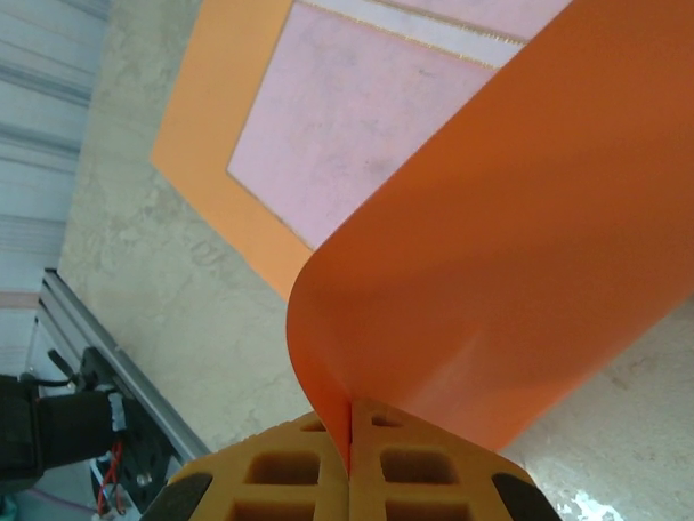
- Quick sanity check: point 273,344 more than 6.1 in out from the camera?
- yes
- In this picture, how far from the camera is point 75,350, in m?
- 0.545 m
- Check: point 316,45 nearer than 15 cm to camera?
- no
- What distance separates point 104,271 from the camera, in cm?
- 50.3 cm
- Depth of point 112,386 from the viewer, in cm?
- 44.2 cm
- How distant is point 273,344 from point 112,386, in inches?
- 9.4 in
